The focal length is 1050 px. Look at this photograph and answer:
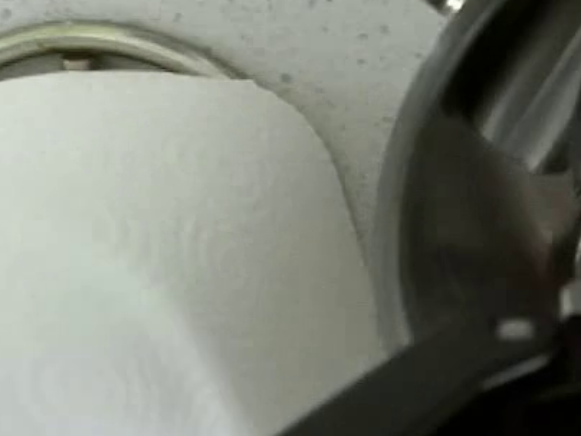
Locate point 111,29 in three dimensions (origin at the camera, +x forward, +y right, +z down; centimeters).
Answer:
(30.4, -4.8, -5.2)

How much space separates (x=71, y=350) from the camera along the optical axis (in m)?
0.204

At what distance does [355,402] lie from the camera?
109 mm

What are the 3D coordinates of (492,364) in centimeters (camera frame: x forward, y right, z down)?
(11.3, 2.2, 1.6)

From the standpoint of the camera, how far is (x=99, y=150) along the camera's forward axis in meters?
0.252

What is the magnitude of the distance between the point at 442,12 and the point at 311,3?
0.121 ft

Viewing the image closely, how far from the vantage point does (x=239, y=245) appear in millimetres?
250

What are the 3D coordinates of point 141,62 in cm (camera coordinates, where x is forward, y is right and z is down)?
(30.7, -4.0, -4.4)

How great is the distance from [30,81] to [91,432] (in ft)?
0.418

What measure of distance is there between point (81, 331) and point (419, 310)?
0.064 metres

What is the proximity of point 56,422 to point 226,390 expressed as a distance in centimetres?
4.5

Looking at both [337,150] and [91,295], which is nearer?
[91,295]

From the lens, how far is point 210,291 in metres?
0.236

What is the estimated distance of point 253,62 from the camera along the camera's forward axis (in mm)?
302

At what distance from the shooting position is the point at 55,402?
19.5 centimetres

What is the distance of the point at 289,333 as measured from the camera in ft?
0.842

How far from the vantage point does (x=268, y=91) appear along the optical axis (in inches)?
12.00

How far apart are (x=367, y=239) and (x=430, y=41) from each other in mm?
66

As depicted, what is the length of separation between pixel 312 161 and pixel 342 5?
4.3cm
